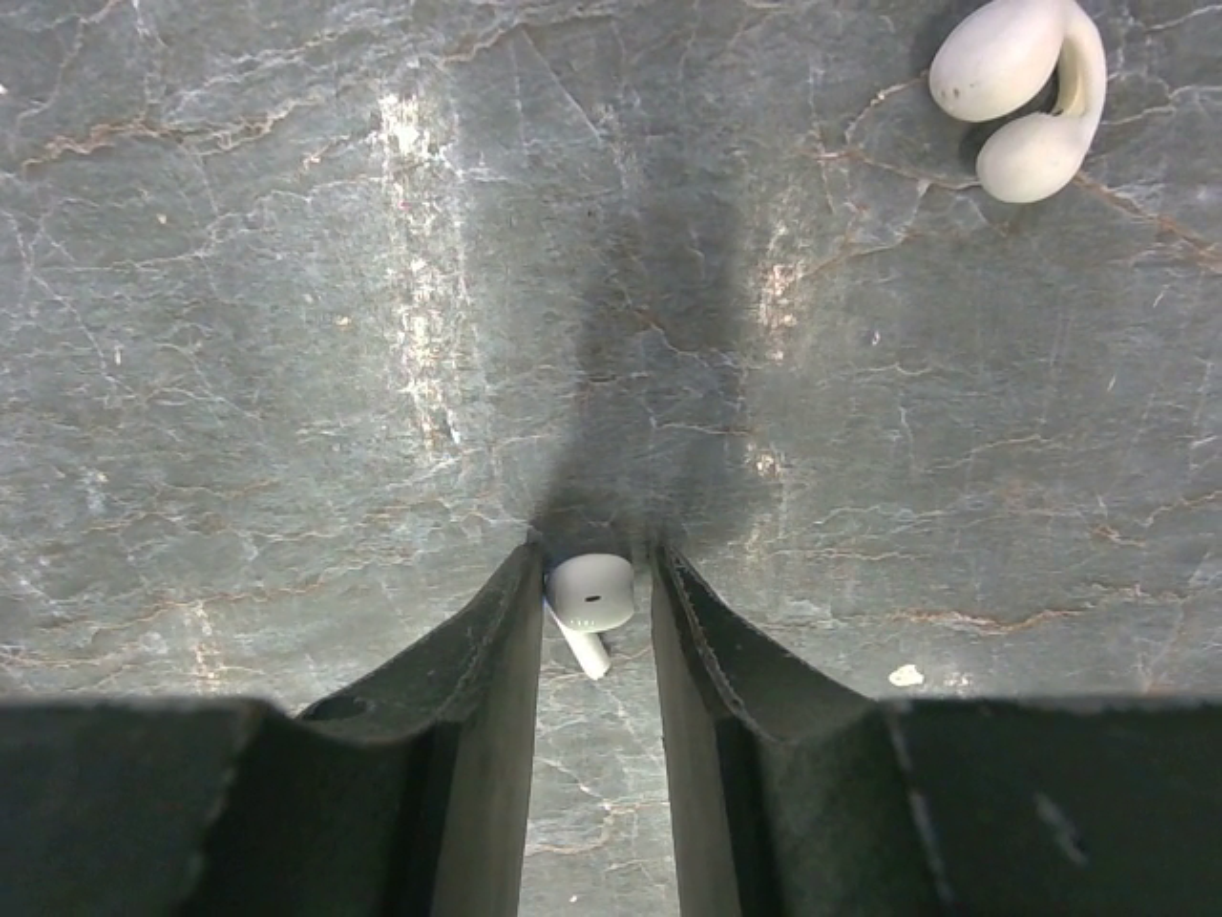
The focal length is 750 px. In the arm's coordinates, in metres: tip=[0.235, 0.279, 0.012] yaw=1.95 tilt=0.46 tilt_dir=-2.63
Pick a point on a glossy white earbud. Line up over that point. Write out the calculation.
Glossy white earbud: pixel (995, 62)
Where the gripper would land: (597, 564)
Gap right in the picture ~ 0.055 m
Gap up in the picture ~ 0.088 m
Picture right, in the arm's axes = (cos(yaw), sin(yaw)) = (cos(1.95), sin(1.95)) = (-0.370, 0.929)
Picture up, in the arm's axes = (-sin(yaw), cos(yaw)) = (-0.929, -0.370)
Move = gap right * picture right + gap up * picture up = 0.055 * (-0.370, 0.929) + 0.088 * (-0.929, -0.370) = (-0.102, 0.019) m
Goal = tip + move = (0.235, 0.279) + (-0.102, 0.019) = (0.133, 0.298) m
Length of the move = sqrt((-0.102)**2 + 0.019**2) = 0.104 m
Lined up already (within 0.02 m)? 0.104 >= 0.02, so no
